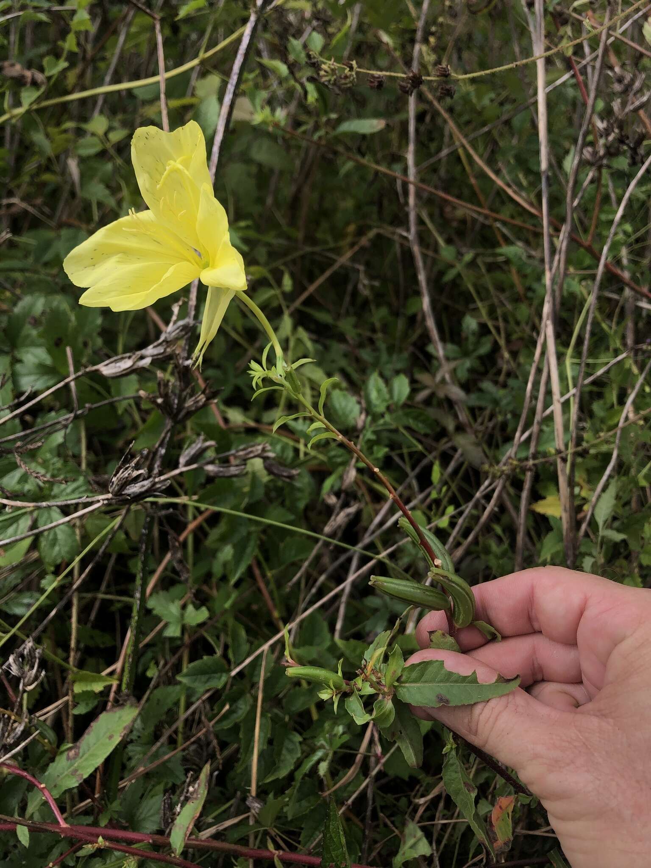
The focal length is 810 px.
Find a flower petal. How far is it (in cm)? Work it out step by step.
Pixel: (123, 249)
Opposite edges: (63, 265), (177, 239)
Apparent size = sqrt((177 - 63)^2 + (265 - 239)^2) = 117 px
Real size: about 3.9 cm
Depth = focal length * real size / apparent size = 810 * 3.9 / 117 = 27.0 cm
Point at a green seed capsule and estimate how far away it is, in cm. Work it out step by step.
Pixel: (410, 592)
Opposite edges: (371, 580), (449, 604)
Apparent size = sqrt((449 - 371)^2 + (604 - 580)^2) = 82 px
Real size: about 2.6 cm
Depth = focal length * real size / apparent size = 810 * 2.6 / 82 = 25.7 cm
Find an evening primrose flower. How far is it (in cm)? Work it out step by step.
Pixel: (164, 235)
Opposite edges: (145, 306), (190, 121)
Apparent size = sqrt((190 - 145)^2 + (306 - 121)^2) = 190 px
Real size: about 6.2 cm
Depth = focal length * real size / apparent size = 810 * 6.2 / 190 = 26.4 cm
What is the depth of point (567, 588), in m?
0.279
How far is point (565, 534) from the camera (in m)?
0.344
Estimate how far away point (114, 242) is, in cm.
27.1
